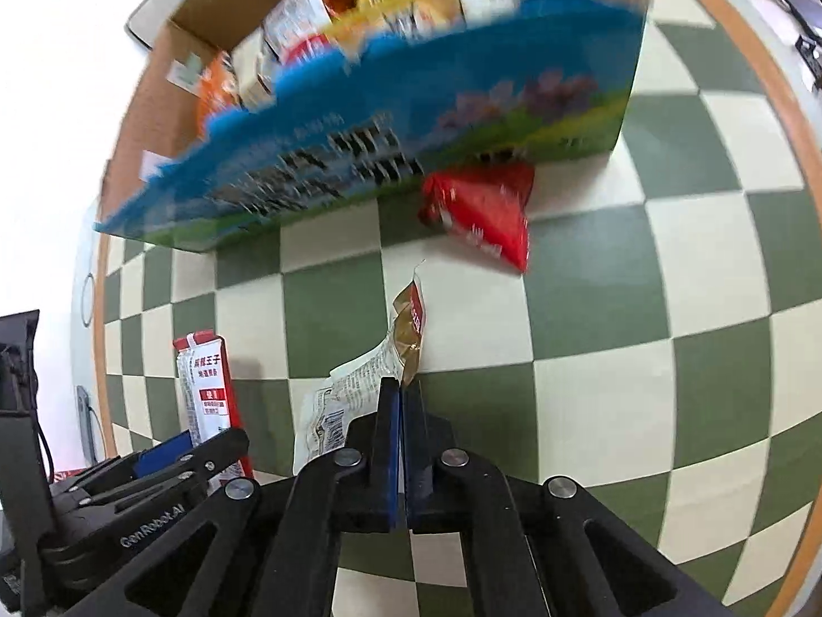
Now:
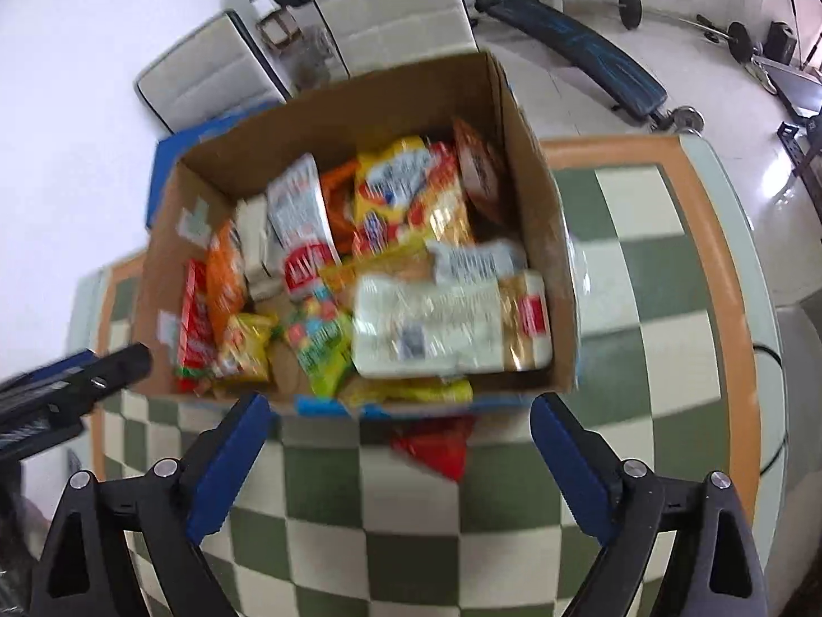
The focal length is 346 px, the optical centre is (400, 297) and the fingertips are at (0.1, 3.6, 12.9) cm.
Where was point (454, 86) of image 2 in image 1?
out of view
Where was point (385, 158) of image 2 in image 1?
out of view
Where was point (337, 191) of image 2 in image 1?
out of view
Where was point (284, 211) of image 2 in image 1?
[281, 24]
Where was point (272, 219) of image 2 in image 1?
[268, 39]
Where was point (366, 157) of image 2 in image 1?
out of view
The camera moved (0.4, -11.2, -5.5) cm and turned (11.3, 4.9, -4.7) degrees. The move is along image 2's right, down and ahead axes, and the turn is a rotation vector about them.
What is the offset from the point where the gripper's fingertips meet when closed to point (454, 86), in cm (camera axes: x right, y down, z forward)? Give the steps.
Same point in image 1: out of view, so can't triangulate
Depth by eye ≈ 24.8 cm
Right of the camera ≈ 4.6 cm
Down from the camera ≈ -17.7 cm
From the fingertips = (right, down, depth) - fingertips = (4.6, -17.7, 24.8) - (0.1, 3.6, 12.9) = (4.5, -21.3, 11.9) cm
Between the fingers? no
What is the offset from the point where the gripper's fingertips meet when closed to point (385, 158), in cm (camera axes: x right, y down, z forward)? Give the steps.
Same point in image 1: out of view, so can't triangulate
Depth by eye ≈ 30.1 cm
Right of the camera ≈ -1.3 cm
Down from the camera ≈ -12.9 cm
From the fingertips = (right, down, depth) - fingertips = (-1.3, -12.9, 30.1) - (0.1, 3.6, 12.9) = (-1.4, -16.5, 17.2) cm
Between the fingers? no
